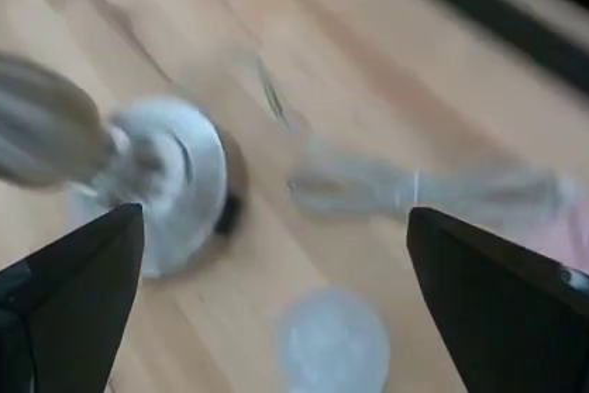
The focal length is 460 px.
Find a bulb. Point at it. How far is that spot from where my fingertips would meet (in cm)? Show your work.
Where the fingertips would meet: pixel (278, 219), depth ≈ 10.9 cm
Bulb: pixel (333, 340), depth ≈ 26.2 cm
Ahead = object depth − fingertip depth = 26.2 − 10.9 = 15.3 cm
Right of the fingertips ≈ 4.6 cm
Down from the fingertips ≈ 9.5 cm
Straight-line distance = √(ahead² + right² + down²) = √(15.3² + 4.6² + 9.5²) = 18.6 cm
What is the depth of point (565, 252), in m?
0.233
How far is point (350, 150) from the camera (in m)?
0.297
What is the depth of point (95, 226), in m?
0.090
